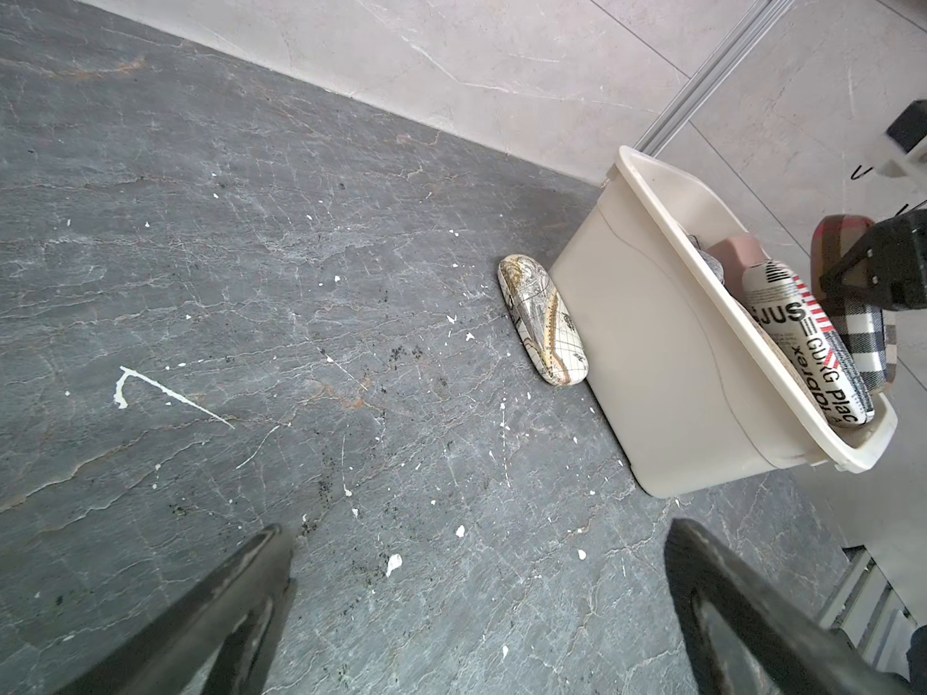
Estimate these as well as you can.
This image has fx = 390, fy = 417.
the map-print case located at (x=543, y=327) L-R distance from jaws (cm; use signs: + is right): 6
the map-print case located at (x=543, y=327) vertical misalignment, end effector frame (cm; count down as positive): 9
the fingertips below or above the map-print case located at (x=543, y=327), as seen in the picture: below
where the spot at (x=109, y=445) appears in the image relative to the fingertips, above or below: above
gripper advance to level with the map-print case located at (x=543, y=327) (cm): 30
